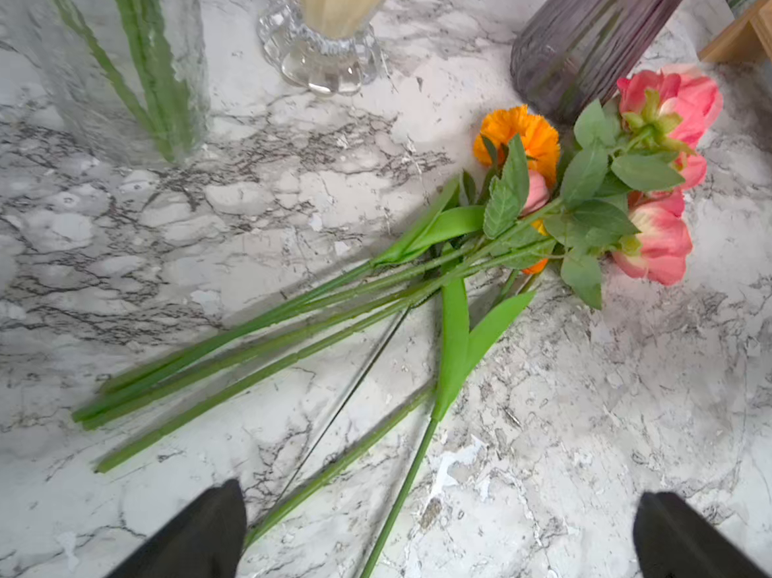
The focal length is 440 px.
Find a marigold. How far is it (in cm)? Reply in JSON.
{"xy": [513, 121], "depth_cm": 35.0}
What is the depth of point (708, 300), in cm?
43.5
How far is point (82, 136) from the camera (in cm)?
24.7
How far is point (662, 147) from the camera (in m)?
0.357
